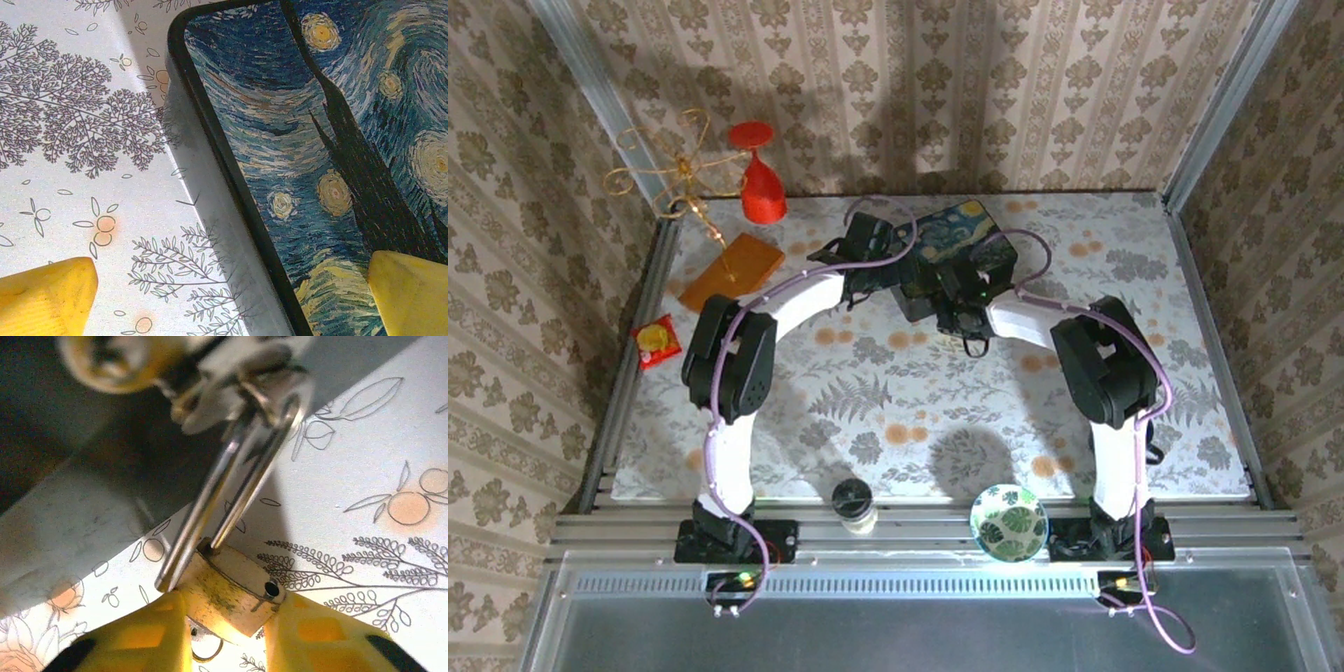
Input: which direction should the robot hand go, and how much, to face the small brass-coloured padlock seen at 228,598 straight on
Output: 1 millimetre to the left and 12 millimetres up to line up with the small brass-coloured padlock seen at 228,598.
